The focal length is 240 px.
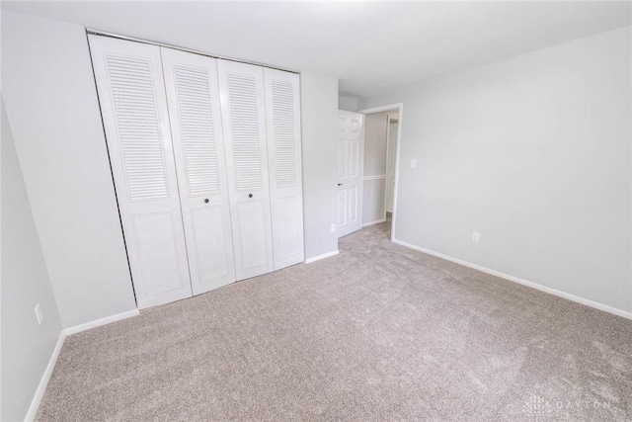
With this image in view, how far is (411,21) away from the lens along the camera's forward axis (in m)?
1.70

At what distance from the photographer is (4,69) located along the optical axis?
1531mm

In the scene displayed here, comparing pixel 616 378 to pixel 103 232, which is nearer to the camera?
pixel 616 378

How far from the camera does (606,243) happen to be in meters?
2.07

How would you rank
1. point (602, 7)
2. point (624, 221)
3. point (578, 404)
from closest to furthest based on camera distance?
point (578, 404), point (602, 7), point (624, 221)

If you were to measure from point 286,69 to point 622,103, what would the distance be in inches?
114

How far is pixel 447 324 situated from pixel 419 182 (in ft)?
6.56

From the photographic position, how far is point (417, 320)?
2.04m

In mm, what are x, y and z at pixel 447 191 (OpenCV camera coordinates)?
(1703, -255, 3117)

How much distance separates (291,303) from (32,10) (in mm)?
2772

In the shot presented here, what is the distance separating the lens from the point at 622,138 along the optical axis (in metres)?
1.92

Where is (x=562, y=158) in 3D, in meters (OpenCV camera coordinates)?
(2.26, -0.48, 2.21)

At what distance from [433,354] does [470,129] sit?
8.01 ft

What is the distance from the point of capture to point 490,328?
1930 millimetres

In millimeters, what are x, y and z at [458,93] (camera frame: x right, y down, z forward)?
(1677, -1381, 2836)

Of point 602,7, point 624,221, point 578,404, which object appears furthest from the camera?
point 624,221

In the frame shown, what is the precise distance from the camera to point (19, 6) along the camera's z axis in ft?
4.84

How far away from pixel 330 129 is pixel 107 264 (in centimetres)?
262

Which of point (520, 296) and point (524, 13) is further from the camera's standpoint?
point (520, 296)

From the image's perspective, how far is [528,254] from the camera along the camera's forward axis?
2516 mm

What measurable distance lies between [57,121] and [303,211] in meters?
2.24

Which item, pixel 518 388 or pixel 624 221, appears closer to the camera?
pixel 518 388

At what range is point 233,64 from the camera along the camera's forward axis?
7.63ft
